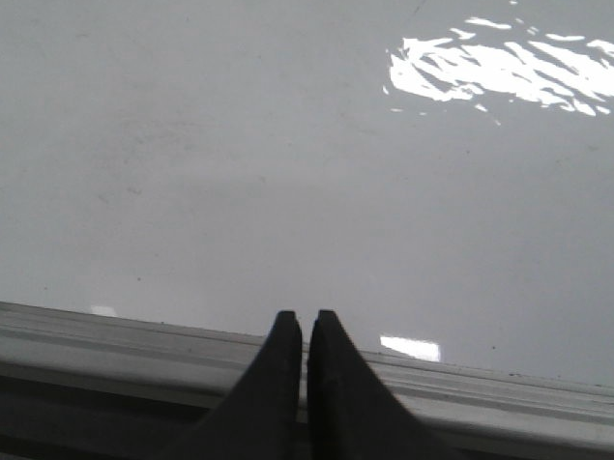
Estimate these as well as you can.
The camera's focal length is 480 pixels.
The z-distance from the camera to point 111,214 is 19.3 cm.
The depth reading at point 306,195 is 18.4 cm.
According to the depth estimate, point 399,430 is 6.9 cm from the camera.
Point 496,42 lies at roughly 18.4 cm from the camera.
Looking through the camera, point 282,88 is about 19.0 cm away.
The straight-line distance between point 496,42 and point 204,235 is 13.7 cm.
